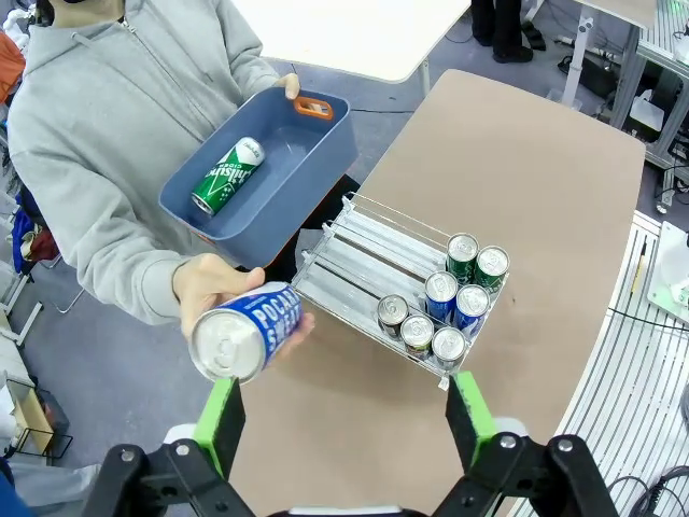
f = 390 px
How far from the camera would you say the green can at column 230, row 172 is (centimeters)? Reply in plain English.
I'd estimate 62.4 cm.

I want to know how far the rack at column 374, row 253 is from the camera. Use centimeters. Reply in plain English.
78.8 cm.

